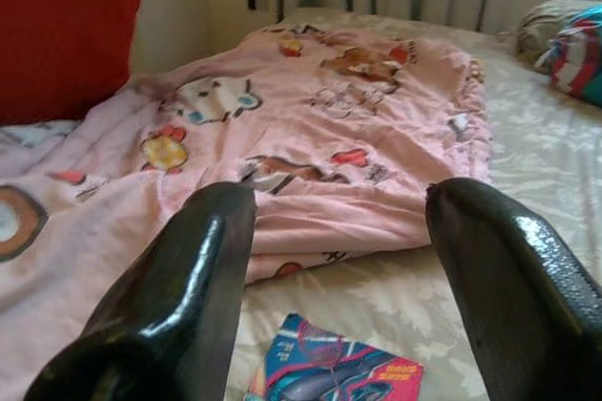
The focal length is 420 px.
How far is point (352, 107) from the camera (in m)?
0.805
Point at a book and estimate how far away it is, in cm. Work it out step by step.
Position in the image: (327, 394)
Endpoints: (253, 382), (420, 382)
Apparent size = 420 - 253 = 167 px
Physical size ≈ 15.4 cm
Depth = focal length * physical size / apparent size = 420 * 15.4 / 167 = 38.7 cm
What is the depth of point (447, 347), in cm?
43.4
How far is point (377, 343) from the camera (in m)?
0.430
